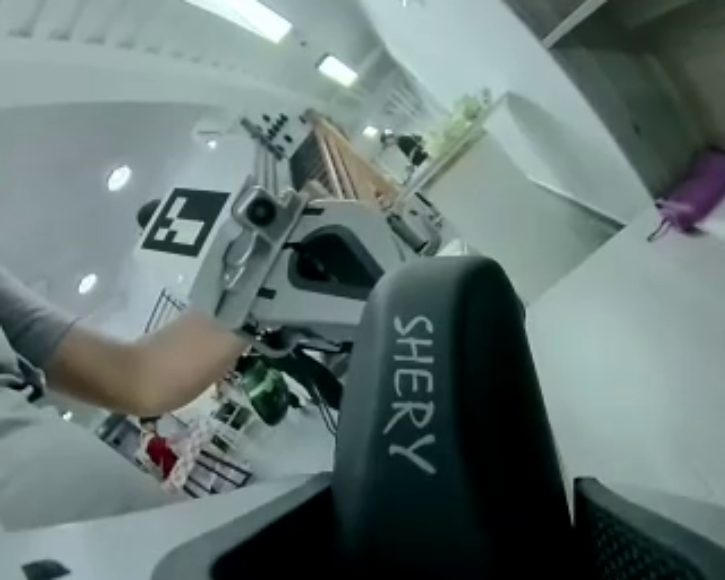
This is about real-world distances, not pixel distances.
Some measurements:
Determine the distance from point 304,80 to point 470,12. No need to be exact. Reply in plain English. Point 304,80 and point 470,12 sit about 137 inches from each other.
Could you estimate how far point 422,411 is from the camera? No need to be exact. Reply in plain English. The scene depth at point 422,411 is 4 inches.
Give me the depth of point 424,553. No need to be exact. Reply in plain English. The estimated depth of point 424,553 from the camera is 3 inches.
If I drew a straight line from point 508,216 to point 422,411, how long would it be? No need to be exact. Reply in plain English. The segment joining point 508,216 and point 422,411 has a length of 41 inches.
